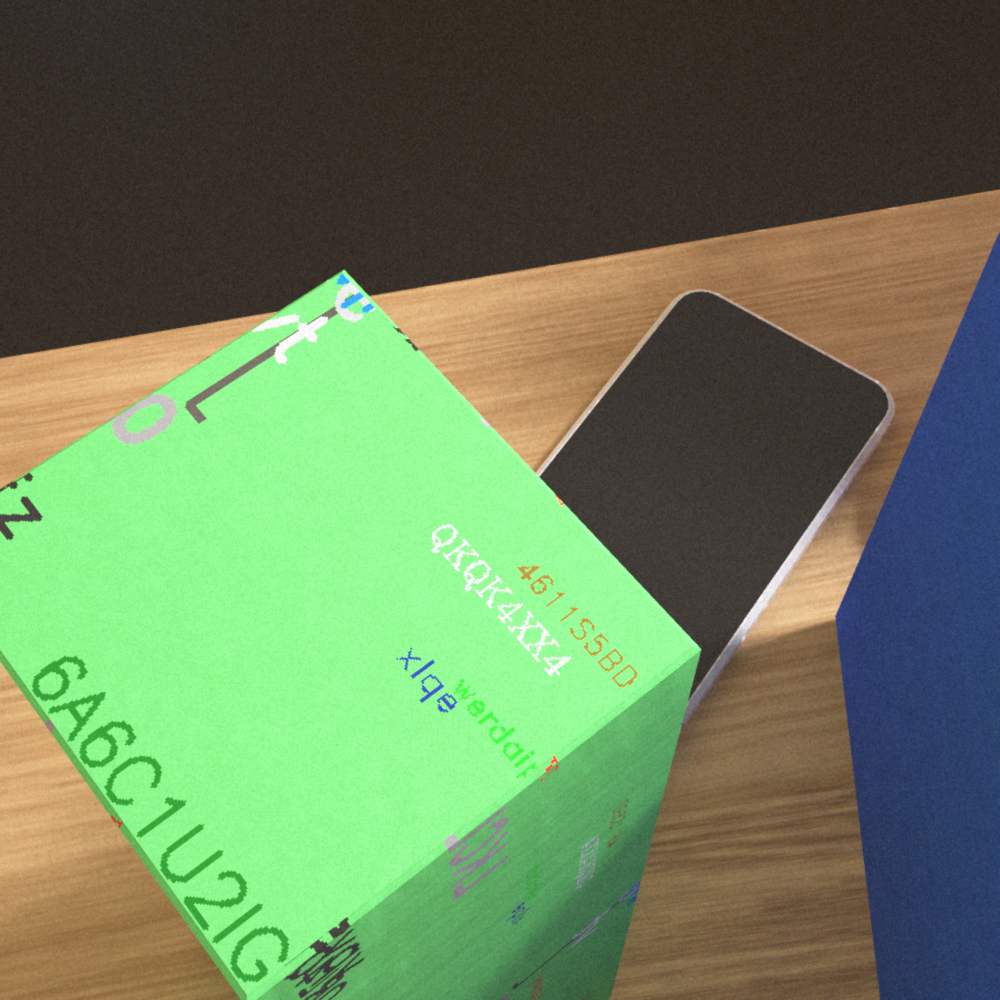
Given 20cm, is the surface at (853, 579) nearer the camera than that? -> No
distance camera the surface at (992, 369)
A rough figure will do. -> 28cm
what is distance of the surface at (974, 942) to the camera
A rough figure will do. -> 29cm
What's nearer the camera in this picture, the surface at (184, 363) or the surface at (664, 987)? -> The surface at (664, 987)
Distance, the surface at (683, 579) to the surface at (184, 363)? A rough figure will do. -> 15cm
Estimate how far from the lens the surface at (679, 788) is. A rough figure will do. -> 40cm
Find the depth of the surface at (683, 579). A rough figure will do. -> 41cm
